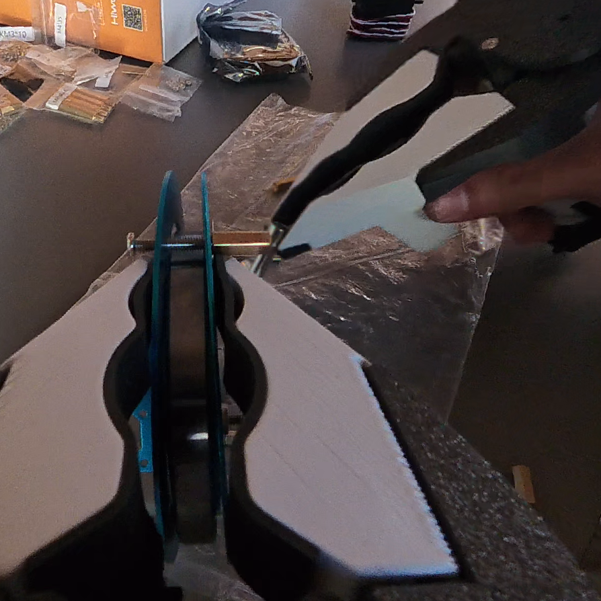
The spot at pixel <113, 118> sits 354 mm from the camera.
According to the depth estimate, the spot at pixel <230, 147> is 349 mm from the camera.
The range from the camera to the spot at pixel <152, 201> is 308 mm.
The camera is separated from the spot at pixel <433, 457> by 83 mm.
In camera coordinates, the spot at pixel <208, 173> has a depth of 328 mm.
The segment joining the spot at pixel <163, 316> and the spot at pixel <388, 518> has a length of 65 mm.
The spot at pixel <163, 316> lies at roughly 115 mm from the camera.
